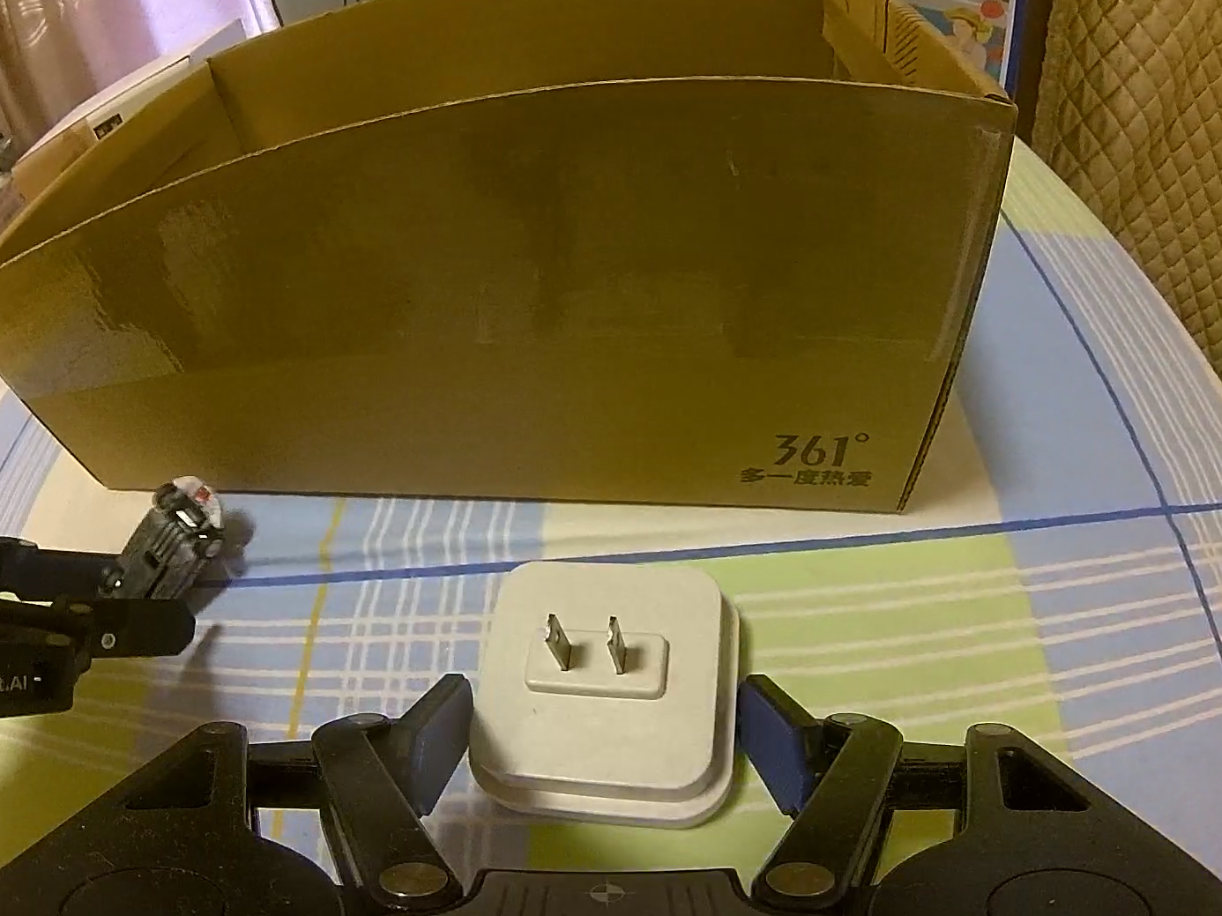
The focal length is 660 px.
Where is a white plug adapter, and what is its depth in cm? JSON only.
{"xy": [608, 681], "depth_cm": 12.6}
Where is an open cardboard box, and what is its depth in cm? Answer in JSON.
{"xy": [520, 301], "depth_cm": 13.4}
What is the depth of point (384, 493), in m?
0.210
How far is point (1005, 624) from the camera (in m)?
0.161
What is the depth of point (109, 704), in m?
0.183
